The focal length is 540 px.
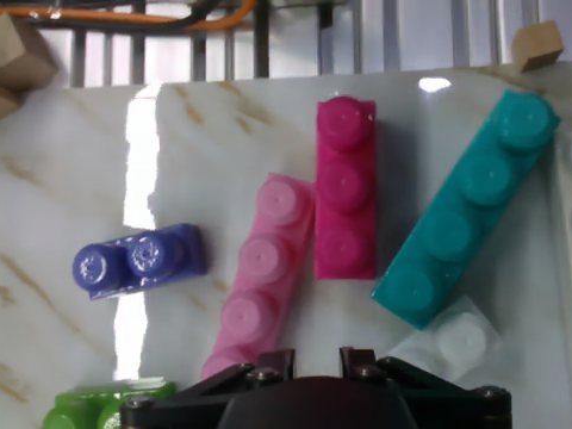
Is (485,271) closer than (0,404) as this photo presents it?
Yes

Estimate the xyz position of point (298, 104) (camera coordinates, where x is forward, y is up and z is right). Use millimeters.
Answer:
(325, 67, 8)

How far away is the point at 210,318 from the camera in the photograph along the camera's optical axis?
323mm

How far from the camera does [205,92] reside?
0.337 meters

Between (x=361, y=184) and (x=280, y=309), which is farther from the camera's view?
(x=280, y=309)

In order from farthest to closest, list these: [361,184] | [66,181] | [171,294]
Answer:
[66,181]
[171,294]
[361,184]

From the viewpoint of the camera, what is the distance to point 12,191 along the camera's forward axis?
35.7cm

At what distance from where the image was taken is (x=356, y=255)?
252 millimetres

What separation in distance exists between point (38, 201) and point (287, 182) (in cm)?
17.1

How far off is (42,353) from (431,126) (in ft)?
0.889

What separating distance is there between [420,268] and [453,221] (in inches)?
1.06

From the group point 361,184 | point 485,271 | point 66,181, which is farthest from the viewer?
point 66,181

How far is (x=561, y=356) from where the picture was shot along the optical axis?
280mm

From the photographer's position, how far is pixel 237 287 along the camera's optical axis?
298mm

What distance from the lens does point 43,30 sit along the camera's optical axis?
36.5 cm

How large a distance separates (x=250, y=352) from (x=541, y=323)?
158 millimetres

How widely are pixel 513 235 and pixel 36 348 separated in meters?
0.291

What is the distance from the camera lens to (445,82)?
0.308 metres

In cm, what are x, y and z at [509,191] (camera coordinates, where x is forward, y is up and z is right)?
(24.3, 1.1, 10.3)

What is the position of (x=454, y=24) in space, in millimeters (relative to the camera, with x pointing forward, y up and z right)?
(313, 113, 100)

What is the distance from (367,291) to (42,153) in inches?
8.76

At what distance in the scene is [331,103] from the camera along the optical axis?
0.859 feet

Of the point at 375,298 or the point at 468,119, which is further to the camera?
the point at 468,119
